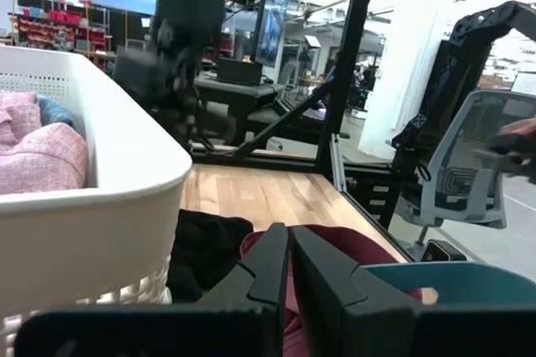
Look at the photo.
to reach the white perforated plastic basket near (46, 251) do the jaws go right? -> no
